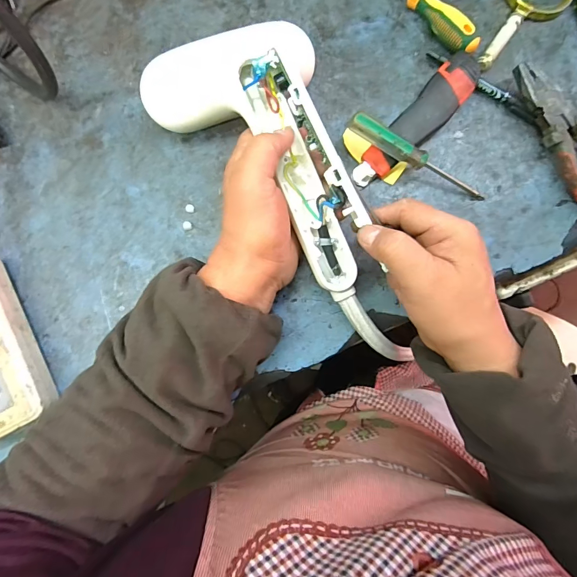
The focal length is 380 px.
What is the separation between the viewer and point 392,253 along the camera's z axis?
25.5cm

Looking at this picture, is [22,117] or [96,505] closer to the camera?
[96,505]

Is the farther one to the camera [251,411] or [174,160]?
[251,411]

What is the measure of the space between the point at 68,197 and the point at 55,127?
75 millimetres

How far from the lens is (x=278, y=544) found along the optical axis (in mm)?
235

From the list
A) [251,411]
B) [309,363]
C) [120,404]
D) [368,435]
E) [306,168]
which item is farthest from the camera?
[251,411]

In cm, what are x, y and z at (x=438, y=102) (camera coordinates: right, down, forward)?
(14.0, -17.6, 33.5)

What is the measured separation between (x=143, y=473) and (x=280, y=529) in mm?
98

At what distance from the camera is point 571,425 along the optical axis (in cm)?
26.5

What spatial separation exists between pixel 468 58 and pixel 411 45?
0.062 meters

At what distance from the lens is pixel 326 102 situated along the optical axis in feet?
1.181

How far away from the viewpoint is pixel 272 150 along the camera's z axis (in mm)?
254

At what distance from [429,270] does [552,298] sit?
1163 millimetres

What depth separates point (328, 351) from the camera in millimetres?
339

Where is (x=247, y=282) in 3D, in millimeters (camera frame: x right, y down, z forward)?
(-29, -6, 268)

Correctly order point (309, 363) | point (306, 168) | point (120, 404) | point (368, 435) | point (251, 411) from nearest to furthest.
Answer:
point (120, 404) < point (306, 168) < point (309, 363) < point (368, 435) < point (251, 411)

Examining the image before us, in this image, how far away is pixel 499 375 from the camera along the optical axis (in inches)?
10.04

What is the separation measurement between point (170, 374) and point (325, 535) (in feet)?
0.458

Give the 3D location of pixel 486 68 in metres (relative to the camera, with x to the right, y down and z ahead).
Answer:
(0.198, -0.221, 0.354)

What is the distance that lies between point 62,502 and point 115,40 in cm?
41.0

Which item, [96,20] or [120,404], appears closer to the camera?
[120,404]

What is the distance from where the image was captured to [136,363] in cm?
26.0

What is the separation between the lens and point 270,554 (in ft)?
0.751
